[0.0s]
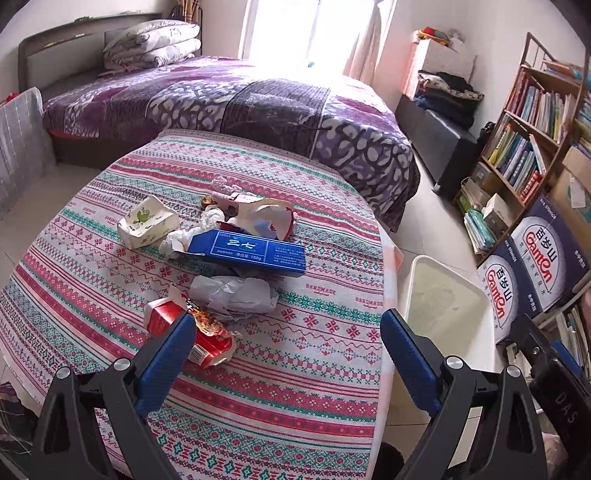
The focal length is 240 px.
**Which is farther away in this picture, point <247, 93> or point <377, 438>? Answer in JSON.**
{"result": "point <247, 93>"}

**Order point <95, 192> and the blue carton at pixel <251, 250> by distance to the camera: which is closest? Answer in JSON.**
{"result": "blue carton at pixel <251, 250>"}

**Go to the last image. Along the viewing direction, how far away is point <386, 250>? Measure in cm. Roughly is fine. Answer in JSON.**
{"result_cm": 40}

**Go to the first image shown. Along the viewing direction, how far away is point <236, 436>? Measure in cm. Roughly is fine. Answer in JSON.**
{"result_cm": 17}

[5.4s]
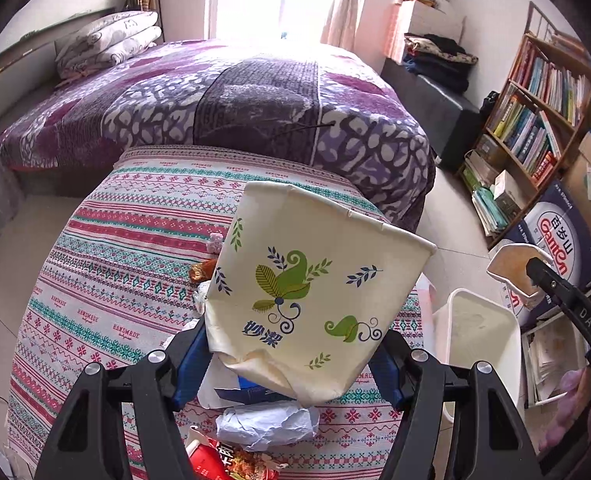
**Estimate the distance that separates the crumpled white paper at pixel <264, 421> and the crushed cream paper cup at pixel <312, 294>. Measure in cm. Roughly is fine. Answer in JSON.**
{"result_cm": 16}

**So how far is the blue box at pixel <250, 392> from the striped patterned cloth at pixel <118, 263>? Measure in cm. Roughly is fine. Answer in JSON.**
{"result_cm": 25}

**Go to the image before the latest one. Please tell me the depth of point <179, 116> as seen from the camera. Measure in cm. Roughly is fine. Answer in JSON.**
{"result_cm": 59}

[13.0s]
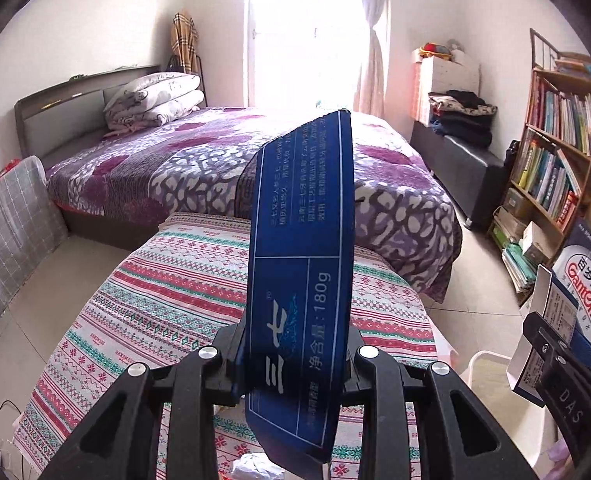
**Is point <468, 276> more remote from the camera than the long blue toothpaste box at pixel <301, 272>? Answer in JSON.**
{"result": true}

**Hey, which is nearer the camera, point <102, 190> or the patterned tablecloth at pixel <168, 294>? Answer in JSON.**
{"result": "patterned tablecloth at pixel <168, 294>"}

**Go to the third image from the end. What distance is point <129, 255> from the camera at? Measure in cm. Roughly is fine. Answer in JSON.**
{"result_cm": 28}

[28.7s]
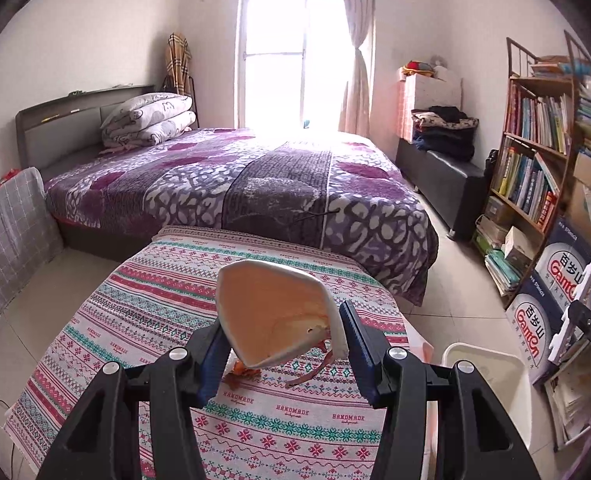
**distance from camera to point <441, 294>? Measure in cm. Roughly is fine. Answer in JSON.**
{"result_cm": 80}

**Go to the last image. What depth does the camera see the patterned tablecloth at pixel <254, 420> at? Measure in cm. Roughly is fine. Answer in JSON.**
{"result_cm": 23}

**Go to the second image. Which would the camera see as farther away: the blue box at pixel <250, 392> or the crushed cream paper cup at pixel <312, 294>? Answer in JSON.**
{"result": "blue box"}

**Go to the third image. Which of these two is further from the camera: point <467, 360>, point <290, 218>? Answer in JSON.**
{"result": "point <467, 360>"}

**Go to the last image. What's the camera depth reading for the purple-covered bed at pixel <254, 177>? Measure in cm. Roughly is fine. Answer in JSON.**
{"result_cm": 66}

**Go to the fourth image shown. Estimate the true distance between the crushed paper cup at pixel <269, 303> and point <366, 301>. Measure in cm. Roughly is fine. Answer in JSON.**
{"result_cm": 36}

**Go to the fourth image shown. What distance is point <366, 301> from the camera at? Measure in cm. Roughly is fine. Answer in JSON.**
{"result_cm": 42}

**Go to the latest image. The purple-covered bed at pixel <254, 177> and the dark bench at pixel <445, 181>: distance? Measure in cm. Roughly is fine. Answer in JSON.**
{"result_cm": 115}

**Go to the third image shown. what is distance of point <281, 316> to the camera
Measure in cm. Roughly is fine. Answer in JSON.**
{"result_cm": 8}

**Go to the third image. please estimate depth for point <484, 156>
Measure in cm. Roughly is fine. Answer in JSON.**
{"result_cm": 96}

